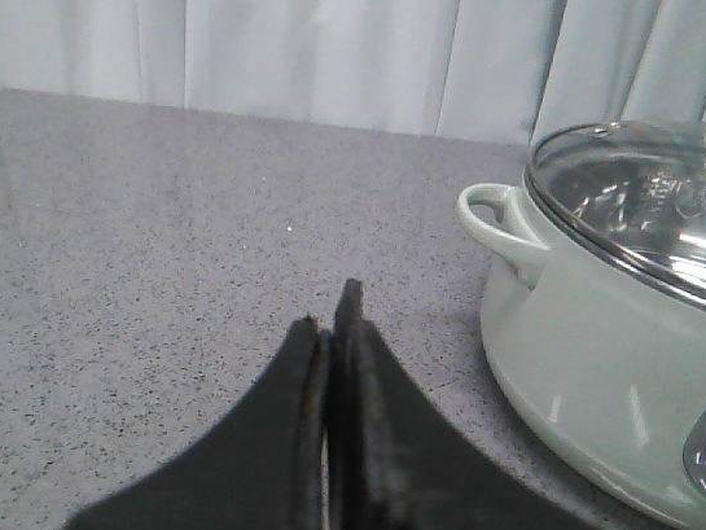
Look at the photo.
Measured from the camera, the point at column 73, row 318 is 0.429 metres away.
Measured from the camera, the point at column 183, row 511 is 0.060 metres away.
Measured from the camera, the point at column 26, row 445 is 0.339 metres away.
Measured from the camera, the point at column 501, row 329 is 0.366 metres away.
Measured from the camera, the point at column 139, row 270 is 0.484 metres away.
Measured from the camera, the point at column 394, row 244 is 0.554 metres away.
